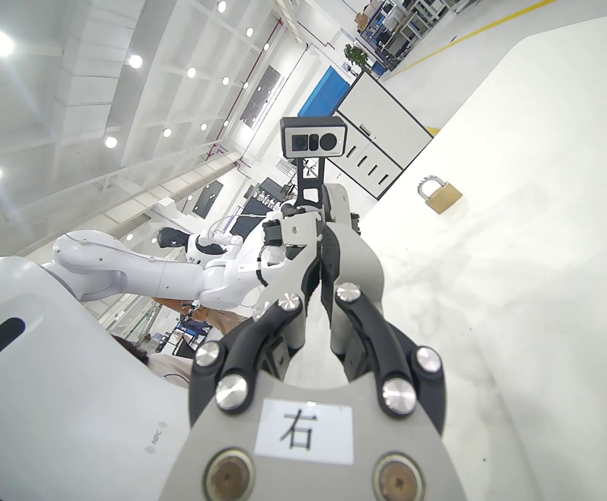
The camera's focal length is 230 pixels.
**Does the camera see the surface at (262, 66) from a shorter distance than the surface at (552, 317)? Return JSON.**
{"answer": false}

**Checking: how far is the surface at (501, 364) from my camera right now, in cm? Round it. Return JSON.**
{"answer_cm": 18}

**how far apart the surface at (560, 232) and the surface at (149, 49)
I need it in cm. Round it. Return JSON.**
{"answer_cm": 478}

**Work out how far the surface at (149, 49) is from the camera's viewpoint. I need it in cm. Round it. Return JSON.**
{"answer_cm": 311}

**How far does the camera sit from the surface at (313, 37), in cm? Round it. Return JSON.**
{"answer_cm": 542}

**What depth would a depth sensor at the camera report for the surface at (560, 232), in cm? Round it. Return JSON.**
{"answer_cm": 19}

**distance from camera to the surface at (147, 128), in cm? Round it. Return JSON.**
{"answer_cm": 408}

